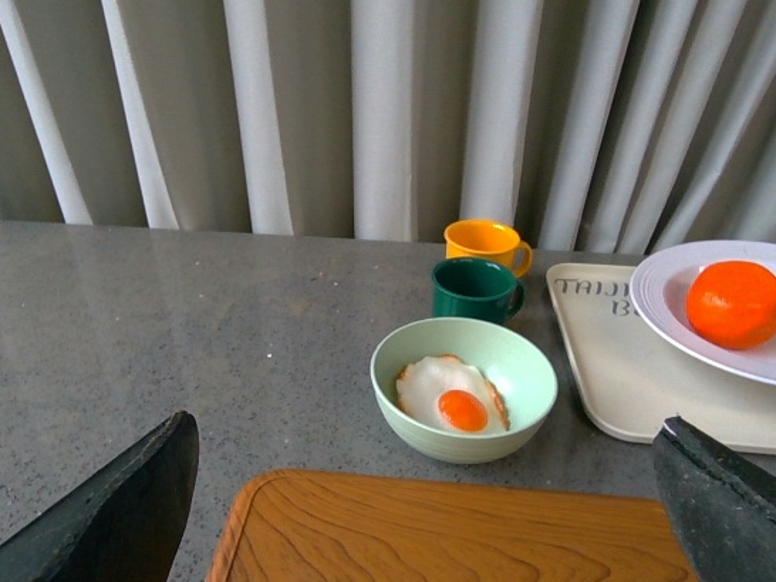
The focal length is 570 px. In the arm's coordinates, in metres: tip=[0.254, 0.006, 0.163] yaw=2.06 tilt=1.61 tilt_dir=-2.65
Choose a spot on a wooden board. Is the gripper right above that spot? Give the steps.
Wooden board: at (331, 557)
Spot straight below the gripper: below the image
Offset right in the image ≈ -0.024 m
Offset up in the image ≈ 0.138 m
Image right, in the arm's axes = (cos(yaw), sin(yaw)) = (cos(2.06), sin(2.06)) = (-0.470, 0.883)
Image up, in the arm's axes = (-sin(yaw), cos(yaw)) = (-0.883, -0.470)
Move = offset right · image right + offset up · image up = -0.024 · (-0.470, 0.883) + 0.138 · (-0.883, -0.470) = (-0.111, -0.086) m
Target = tip + move = (0.254, 0.006) + (-0.111, -0.086) = (0.143, -0.080) m
Length of the move = √((-0.111)² + (-0.086)²) = 0.140 m
Lined up (within 0.02 m)? 0.140 ≥ 0.02, so no
